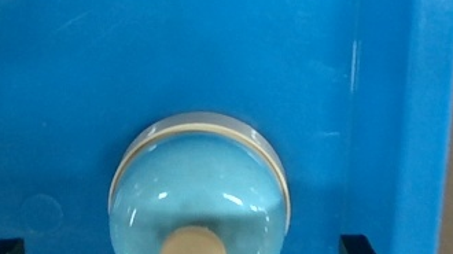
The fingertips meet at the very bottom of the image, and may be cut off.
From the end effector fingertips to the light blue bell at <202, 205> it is 16 mm.
